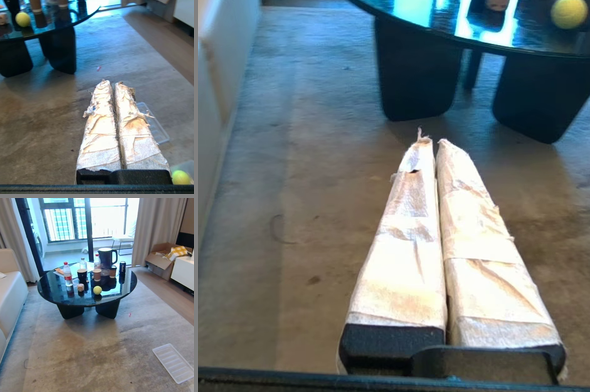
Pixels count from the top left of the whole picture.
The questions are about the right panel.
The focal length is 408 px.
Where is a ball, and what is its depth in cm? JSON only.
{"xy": [570, 11], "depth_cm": 83.5}
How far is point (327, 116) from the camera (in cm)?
131.4
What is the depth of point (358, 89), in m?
1.451
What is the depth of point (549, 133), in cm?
127.4
